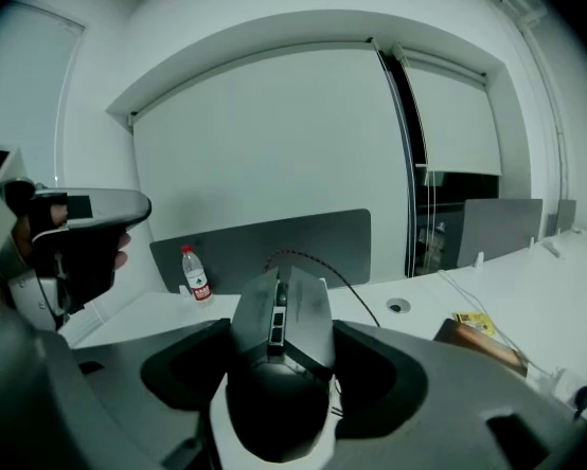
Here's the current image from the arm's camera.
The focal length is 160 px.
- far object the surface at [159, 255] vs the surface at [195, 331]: surface at [159, 255]
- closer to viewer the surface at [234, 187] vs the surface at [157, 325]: surface at [157, 325]
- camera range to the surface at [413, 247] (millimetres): 604
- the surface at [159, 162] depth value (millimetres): 578
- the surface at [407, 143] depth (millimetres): 515
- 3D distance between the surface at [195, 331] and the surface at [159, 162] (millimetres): 873
